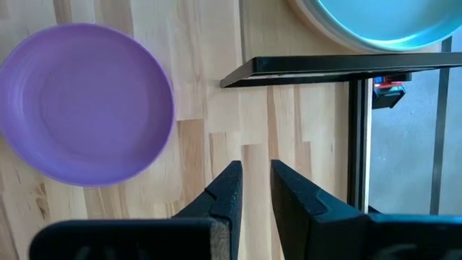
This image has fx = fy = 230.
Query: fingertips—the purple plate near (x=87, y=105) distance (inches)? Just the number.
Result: 11.1
